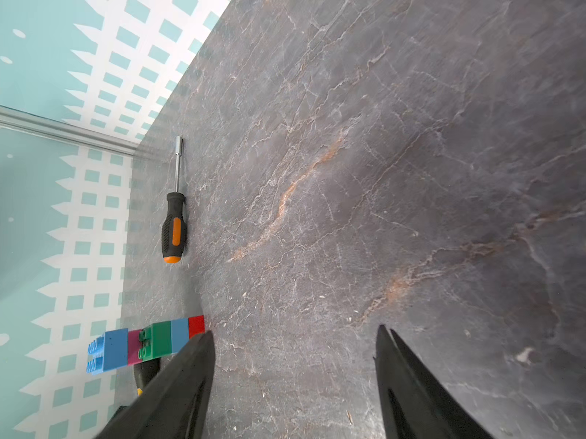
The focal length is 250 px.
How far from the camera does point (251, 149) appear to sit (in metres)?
0.267

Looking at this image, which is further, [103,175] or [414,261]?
[103,175]

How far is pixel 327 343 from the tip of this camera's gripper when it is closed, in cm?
8.6

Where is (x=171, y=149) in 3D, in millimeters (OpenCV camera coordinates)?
(-228, -123, 456)

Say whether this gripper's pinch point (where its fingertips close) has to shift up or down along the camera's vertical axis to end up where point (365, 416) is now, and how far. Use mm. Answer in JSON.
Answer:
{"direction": "down", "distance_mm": 61}

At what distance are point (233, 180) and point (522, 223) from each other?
250 mm

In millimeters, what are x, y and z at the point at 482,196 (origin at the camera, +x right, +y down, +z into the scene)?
(92, -10, 119)

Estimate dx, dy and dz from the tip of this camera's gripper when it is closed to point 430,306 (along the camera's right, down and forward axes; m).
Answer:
(0.072, -0.005, 0.034)

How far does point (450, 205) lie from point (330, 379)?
0.419 feet

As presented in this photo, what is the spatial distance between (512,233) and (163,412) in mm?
145

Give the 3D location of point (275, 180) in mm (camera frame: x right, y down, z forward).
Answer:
(-17, -35, 232)

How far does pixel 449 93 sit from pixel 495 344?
0.390 ft

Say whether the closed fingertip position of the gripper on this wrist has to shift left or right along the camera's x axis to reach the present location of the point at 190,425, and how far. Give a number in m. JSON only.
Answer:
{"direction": "left", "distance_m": 0.033}

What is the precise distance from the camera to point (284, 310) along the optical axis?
0.205m

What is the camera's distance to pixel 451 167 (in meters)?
0.130

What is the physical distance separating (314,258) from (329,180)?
0.056 meters

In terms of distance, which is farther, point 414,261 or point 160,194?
point 160,194

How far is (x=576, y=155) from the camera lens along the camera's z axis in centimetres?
9.9

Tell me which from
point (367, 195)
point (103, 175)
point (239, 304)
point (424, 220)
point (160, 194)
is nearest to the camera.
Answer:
point (424, 220)

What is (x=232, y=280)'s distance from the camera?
10.45 inches

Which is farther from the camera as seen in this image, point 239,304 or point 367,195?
point 239,304

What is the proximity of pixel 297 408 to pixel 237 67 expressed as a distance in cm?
34.4

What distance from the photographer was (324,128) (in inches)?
7.69

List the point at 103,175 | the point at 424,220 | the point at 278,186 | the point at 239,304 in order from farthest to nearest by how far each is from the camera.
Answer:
1. the point at 103,175
2. the point at 239,304
3. the point at 278,186
4. the point at 424,220

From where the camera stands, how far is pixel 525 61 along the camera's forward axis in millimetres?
113

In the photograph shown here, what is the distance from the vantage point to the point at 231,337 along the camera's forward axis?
255 millimetres

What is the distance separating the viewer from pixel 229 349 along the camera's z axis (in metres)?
0.254
